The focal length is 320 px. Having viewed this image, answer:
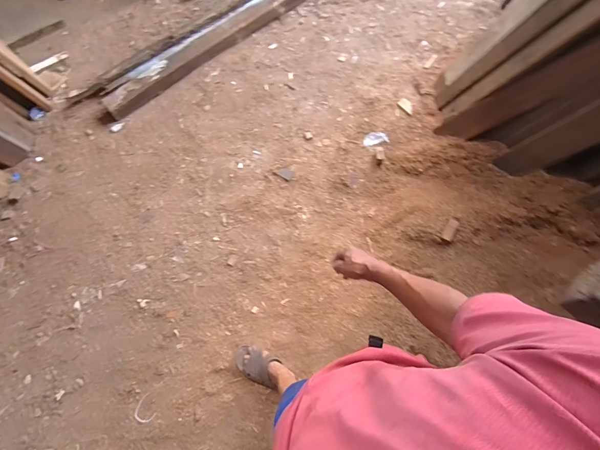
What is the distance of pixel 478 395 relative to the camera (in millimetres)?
250

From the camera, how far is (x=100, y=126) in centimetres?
174.0

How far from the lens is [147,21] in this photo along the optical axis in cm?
206.4

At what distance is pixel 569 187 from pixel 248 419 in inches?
65.10

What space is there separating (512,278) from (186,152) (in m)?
1.706

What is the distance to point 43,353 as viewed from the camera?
136.4 centimetres

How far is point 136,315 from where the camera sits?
1.405 meters

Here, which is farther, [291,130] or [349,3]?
[349,3]

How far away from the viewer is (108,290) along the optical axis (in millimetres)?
1450

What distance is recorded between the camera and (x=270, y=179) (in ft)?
5.486

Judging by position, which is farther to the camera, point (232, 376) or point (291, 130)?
point (291, 130)

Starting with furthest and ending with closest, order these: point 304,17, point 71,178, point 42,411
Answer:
1. point 304,17
2. point 71,178
3. point 42,411

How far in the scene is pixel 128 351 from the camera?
53.67 inches

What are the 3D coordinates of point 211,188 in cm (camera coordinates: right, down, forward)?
(-45.0, -18.6, 164.6)

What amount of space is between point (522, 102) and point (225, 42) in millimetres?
1609

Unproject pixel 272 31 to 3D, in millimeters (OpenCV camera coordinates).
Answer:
(-174, -1208, 2016)

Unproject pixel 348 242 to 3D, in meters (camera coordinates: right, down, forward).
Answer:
(0.236, 0.085, 1.560)

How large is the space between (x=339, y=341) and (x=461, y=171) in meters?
1.027

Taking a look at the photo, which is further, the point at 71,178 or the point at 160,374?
the point at 71,178

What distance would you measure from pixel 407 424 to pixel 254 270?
49.48 inches

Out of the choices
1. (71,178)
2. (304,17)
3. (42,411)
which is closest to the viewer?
(42,411)

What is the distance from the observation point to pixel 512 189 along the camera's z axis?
1.501 meters

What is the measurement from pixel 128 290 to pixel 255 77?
1337 millimetres
